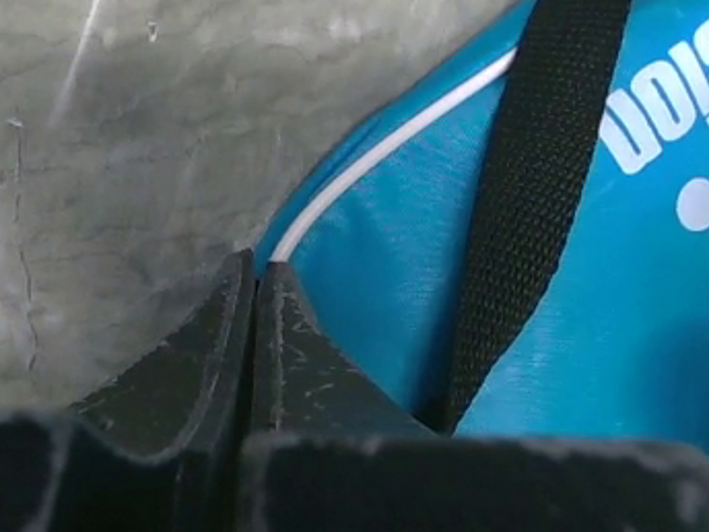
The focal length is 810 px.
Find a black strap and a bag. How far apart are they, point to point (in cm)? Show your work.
Black strap: at (555, 91), depth ≈ 16.9 cm
Bag: at (656, 207), depth ≈ 17.5 cm
Difference across the image ≈ 3.4 cm
Depth difference = 17.5 − 16.9 = 0.6 cm
Straight-line distance = √(difference across the image² + depth difference²) = √(3.4² + 0.6²) = 3.5 cm
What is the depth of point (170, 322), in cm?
15.8
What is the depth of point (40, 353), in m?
0.148
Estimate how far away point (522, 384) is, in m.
0.168
